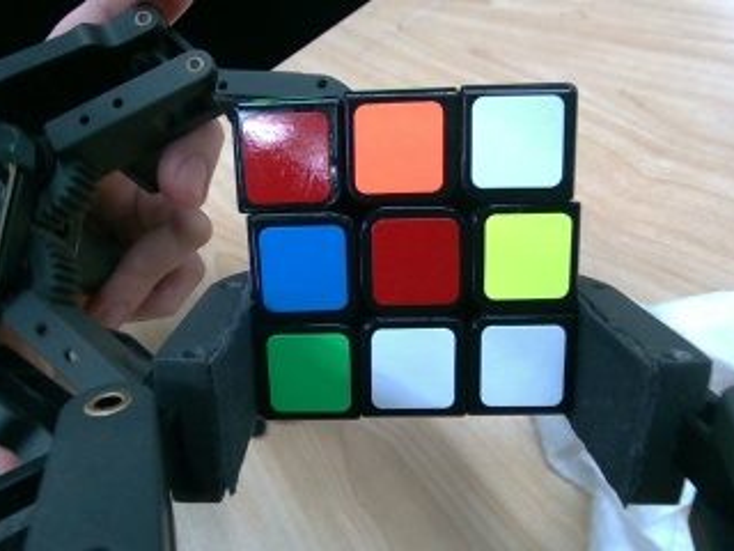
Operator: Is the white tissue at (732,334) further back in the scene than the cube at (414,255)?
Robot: yep
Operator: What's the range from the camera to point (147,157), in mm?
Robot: ~153 millimetres
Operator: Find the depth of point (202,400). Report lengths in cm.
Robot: ~6.6 centimetres
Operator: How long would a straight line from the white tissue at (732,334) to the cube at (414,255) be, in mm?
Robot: ~153 millimetres
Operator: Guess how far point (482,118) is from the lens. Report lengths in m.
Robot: ~0.082 metres
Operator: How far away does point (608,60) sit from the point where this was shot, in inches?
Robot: ~11.4 inches
